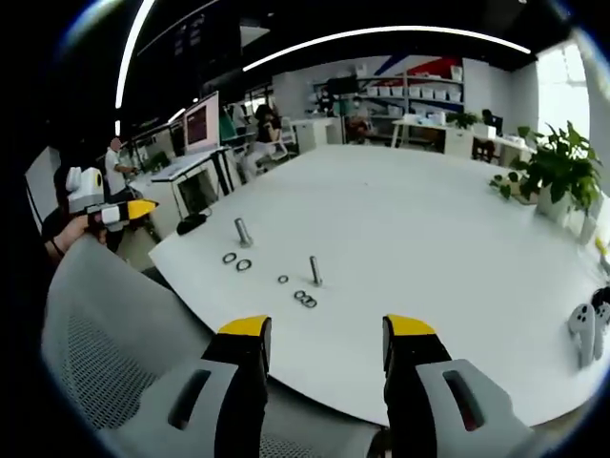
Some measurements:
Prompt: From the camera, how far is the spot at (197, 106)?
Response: About 68.4cm.

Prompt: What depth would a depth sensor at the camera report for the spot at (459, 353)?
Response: That's 17.9cm.

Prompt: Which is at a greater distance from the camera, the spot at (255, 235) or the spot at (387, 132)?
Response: My answer is the spot at (387, 132).

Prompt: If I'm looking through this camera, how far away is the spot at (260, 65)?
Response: 460.1cm or so.

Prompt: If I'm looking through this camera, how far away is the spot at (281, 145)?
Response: Roughly 238.7cm.

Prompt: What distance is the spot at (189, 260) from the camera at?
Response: 41.9cm from the camera.

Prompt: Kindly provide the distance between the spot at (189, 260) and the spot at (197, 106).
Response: I get 73.9cm.

